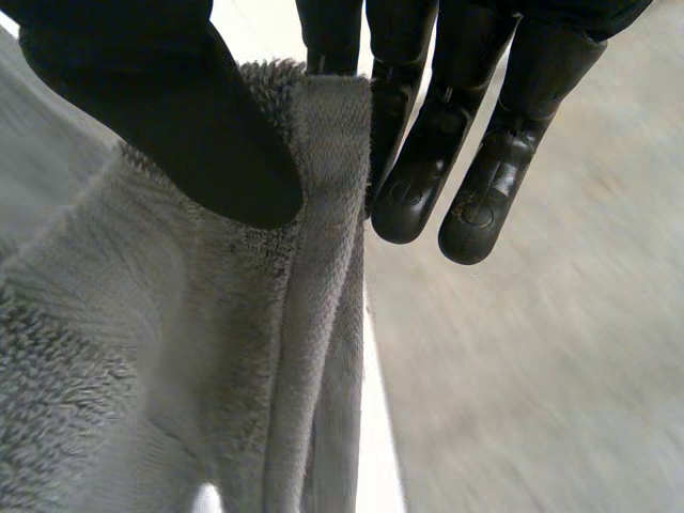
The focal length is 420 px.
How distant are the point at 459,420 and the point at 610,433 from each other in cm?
20.1

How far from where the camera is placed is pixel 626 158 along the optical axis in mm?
718

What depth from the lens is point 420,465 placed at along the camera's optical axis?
64.5cm

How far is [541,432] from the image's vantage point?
59.4cm

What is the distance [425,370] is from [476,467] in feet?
0.53

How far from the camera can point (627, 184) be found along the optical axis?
0.70 m

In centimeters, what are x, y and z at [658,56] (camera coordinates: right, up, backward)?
(58.7, 36.1, -76.4)

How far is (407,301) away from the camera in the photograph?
78.1 centimetres

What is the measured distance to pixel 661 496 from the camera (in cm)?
51.0

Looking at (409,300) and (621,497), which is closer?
(621,497)

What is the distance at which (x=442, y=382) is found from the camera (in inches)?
27.02

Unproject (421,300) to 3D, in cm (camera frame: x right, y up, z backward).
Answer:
(15.2, -8.7, -76.9)

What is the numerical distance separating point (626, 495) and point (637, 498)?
0.01 m

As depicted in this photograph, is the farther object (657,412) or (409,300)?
(409,300)

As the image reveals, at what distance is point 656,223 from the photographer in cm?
64.9

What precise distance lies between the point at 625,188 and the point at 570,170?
9.4 cm

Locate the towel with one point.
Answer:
(161, 353)
